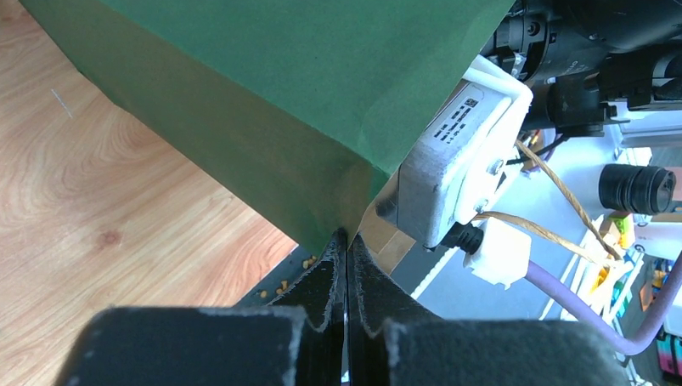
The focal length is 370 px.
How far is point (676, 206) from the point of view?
688 millimetres

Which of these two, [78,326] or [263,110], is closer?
[263,110]

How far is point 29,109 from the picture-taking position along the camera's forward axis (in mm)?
261

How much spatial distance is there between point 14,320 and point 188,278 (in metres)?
0.116

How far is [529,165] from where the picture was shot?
1.881 feet

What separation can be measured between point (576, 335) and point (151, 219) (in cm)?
32.4

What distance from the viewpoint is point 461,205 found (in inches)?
4.51

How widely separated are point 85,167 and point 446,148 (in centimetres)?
28.4

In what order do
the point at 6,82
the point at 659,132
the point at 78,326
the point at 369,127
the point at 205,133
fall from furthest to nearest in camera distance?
the point at 659,132 > the point at 78,326 > the point at 6,82 > the point at 205,133 > the point at 369,127

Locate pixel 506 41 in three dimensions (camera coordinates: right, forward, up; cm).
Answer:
(7.4, 16.2, 6.8)

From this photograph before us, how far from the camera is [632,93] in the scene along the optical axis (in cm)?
18.2

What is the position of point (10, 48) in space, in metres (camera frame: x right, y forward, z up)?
(-0.226, 0.255, 0.099)

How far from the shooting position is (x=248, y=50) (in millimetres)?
117

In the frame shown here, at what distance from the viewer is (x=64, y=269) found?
0.905 ft

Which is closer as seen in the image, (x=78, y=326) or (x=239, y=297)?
(x=78, y=326)

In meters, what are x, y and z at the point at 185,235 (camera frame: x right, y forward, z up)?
(-0.134, 0.318, -0.036)

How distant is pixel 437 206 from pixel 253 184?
9.4cm

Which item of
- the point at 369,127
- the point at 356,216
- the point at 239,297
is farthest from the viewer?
the point at 239,297

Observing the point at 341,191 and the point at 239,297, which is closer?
the point at 341,191

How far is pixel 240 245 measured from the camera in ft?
1.128

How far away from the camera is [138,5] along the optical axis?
13.7 centimetres

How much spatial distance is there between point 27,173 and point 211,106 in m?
0.213

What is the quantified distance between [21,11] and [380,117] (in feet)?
0.976
